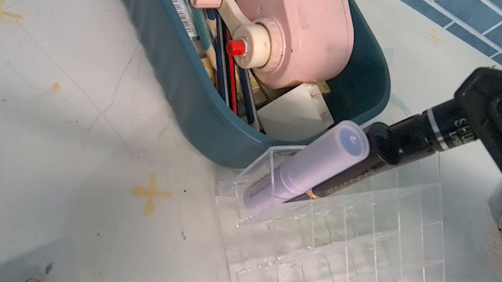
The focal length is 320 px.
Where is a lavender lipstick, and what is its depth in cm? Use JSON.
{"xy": [303, 169], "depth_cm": 15.6}
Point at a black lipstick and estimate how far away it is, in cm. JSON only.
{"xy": [357, 168], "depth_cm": 15.0}
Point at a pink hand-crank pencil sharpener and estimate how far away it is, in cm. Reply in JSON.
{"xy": [293, 5], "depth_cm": 19.4}
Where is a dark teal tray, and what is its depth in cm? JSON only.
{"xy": [145, 30], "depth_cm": 20.3}
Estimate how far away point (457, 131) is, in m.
0.129
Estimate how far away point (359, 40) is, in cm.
24.2
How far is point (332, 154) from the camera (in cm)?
14.0
